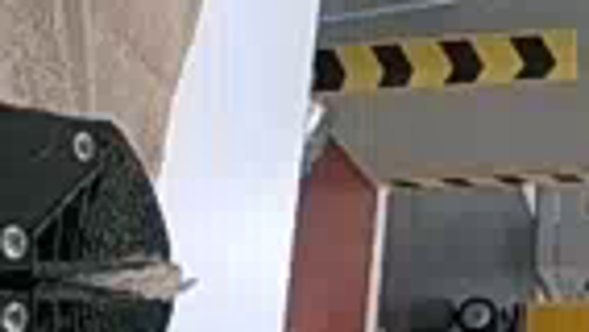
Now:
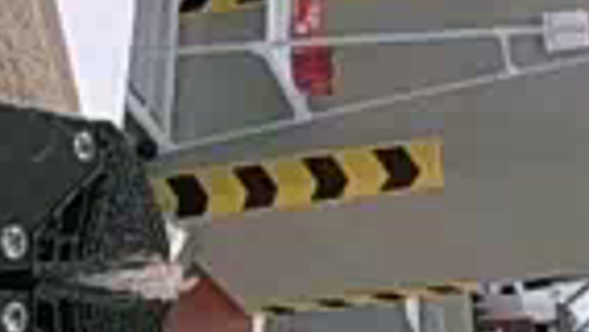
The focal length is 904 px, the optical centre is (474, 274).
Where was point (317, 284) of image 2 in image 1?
[443, 163]
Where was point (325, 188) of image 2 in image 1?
[460, 72]
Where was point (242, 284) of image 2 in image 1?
[371, 157]
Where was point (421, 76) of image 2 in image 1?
out of view
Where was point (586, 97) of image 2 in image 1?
out of view
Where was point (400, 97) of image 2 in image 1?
out of view
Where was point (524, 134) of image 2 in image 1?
out of view
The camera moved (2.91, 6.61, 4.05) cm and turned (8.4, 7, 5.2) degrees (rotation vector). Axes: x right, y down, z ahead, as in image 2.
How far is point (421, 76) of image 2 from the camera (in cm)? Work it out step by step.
Match in image 1: out of view, so can't triangulate
Depth: about 238.2 cm
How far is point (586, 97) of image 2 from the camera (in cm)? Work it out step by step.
Match in image 1: out of view, so can't triangulate
Depth: about 228.7 cm
